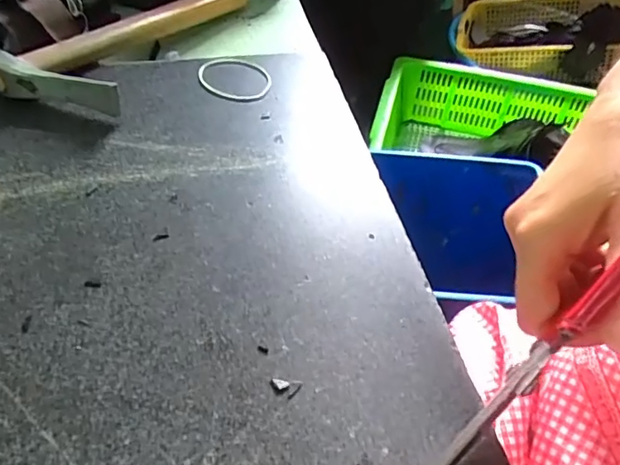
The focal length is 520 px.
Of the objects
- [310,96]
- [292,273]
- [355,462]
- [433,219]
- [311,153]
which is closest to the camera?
[355,462]

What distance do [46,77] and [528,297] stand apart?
1.006ft

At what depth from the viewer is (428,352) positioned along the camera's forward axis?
0.810 feet

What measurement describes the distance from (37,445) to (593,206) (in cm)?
24.9

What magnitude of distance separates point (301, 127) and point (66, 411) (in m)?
0.22

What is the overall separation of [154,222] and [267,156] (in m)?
0.08

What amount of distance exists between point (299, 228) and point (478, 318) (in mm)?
182

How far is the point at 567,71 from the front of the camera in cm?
153.5

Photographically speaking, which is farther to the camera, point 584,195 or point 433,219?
point 433,219

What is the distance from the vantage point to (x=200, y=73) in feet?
1.25

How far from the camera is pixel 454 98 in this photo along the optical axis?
110.4cm

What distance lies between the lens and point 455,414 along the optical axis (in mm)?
228

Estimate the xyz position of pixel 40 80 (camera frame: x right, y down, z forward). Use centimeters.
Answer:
(-16.9, -9.5, 32.9)

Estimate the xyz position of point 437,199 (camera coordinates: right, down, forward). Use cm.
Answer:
(20.6, -5.3, 84.8)

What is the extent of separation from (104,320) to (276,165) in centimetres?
13.7

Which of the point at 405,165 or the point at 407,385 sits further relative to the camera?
the point at 405,165

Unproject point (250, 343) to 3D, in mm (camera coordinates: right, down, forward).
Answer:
(-28, 52, 244)

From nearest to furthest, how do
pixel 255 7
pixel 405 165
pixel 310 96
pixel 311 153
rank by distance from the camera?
pixel 311 153
pixel 310 96
pixel 255 7
pixel 405 165

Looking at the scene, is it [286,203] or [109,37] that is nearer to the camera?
[286,203]

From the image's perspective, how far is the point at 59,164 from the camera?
0.31m

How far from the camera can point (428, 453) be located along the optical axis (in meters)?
0.22

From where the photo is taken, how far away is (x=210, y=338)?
0.802 feet

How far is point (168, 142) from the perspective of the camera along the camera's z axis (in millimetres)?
332
